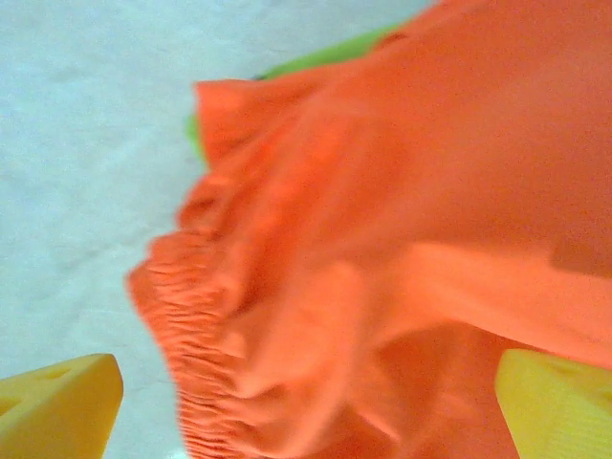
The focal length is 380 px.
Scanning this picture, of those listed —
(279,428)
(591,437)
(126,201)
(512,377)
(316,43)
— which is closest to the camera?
(591,437)

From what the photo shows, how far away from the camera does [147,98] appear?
0.31 m

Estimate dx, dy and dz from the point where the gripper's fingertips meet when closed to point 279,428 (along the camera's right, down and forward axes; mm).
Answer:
(-11, 54, 76)

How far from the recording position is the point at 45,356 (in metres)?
0.33

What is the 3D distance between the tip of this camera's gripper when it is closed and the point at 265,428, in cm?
9.9

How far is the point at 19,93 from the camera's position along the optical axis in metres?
0.33

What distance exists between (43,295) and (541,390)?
379 millimetres

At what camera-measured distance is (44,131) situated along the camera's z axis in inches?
12.76

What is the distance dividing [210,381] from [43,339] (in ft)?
0.80

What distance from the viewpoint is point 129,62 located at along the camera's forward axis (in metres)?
0.31

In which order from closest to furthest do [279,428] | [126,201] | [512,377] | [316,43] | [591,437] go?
[591,437] → [512,377] → [279,428] → [316,43] → [126,201]

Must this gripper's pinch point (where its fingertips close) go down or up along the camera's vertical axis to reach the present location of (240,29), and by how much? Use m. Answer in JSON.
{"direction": "up", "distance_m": 0.191}

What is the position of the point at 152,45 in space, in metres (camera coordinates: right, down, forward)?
(-0.121, -0.151, 0.303)

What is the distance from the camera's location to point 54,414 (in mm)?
71

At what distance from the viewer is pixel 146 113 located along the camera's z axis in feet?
1.00

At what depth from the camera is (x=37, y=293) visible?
1.091 ft

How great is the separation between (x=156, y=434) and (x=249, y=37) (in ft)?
1.10

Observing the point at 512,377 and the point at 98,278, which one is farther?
the point at 98,278

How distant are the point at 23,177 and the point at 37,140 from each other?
0.04 metres

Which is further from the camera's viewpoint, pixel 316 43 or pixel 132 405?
pixel 132 405

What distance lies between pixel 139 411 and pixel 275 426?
0.21m

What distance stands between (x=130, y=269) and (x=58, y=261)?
0.07 metres

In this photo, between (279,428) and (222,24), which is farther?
(222,24)

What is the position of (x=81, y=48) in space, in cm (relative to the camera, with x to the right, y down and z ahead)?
(-18.6, -15.4, 31.4)

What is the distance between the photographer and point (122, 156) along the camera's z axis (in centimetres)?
31.2

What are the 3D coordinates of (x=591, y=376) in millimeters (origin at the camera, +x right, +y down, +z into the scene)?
(57, 29, 74)

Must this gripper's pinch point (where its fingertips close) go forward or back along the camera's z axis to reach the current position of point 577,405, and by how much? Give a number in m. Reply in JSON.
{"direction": "back", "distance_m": 0.026}
